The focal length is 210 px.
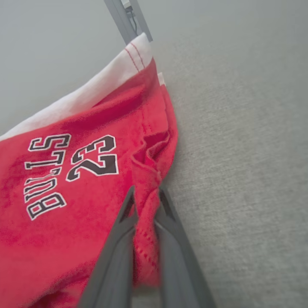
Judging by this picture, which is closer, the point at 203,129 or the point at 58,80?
the point at 203,129

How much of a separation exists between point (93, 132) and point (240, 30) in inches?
6.23

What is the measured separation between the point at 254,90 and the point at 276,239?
3.46 inches

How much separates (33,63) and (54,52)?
3.01 inches

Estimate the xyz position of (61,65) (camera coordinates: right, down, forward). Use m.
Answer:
(-0.266, -0.252, 0.612)

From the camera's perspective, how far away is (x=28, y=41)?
0.564m

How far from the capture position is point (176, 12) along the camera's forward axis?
53.5 cm

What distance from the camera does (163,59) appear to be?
0.221 m

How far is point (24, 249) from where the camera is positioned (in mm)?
106

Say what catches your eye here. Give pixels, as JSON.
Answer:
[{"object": "red hem", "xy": [147, 201]}]

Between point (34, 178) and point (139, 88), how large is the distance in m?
0.093

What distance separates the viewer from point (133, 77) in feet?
0.487

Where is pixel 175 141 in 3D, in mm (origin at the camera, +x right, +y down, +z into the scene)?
(12, -7, 119)

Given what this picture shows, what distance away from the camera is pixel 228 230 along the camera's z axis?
85 mm

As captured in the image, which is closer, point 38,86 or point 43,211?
point 43,211

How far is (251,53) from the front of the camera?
0.525 feet

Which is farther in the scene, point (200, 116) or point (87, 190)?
point (200, 116)

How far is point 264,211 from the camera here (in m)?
0.084
